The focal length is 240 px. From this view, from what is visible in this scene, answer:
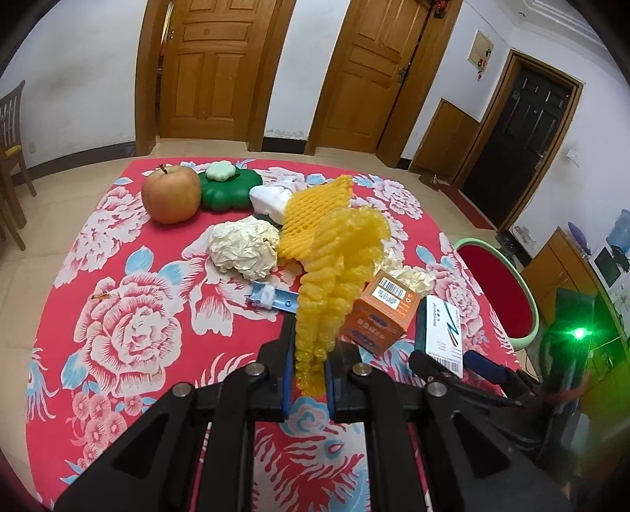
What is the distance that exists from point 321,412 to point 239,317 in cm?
10.0

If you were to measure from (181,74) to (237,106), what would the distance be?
57.4 cm

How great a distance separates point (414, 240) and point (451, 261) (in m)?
0.070

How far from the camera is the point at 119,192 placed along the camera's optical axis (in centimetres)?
25.7

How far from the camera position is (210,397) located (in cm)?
6.4

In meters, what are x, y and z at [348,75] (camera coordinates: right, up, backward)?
(0.306, 1.564, -1.581)

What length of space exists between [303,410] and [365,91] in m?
2.340

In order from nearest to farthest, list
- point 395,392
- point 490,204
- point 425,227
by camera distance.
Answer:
point 395,392
point 425,227
point 490,204

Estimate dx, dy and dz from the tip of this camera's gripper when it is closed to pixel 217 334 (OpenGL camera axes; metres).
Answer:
(-0.075, -0.023, -0.044)

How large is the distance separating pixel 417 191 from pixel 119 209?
2.175 m

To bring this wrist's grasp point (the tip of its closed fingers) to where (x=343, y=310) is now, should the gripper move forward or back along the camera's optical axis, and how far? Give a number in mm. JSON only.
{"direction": "back", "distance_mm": 49}

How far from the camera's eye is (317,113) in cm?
161.1

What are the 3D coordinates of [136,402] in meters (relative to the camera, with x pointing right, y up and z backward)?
(-0.125, -0.100, -0.115)

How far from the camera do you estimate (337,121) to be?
75.90 inches

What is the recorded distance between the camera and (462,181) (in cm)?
244.6

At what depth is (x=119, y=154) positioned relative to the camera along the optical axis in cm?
124.5

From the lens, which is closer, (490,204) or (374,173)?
(374,173)

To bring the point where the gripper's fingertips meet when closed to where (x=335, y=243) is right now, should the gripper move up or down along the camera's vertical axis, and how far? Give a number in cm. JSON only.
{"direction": "up", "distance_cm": 4.1}

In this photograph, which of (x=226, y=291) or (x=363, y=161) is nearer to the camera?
(x=226, y=291)

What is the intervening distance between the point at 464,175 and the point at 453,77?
4.051ft

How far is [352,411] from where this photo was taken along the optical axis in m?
0.062

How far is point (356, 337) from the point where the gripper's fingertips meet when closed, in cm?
7.8

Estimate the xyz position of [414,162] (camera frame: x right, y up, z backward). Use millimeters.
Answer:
(1067, 1028, -2224)

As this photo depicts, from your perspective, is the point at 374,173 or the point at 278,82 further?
the point at 374,173

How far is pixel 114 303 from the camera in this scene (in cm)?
15.9

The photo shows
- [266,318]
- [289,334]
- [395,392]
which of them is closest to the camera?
[395,392]

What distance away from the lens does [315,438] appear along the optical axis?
136 millimetres
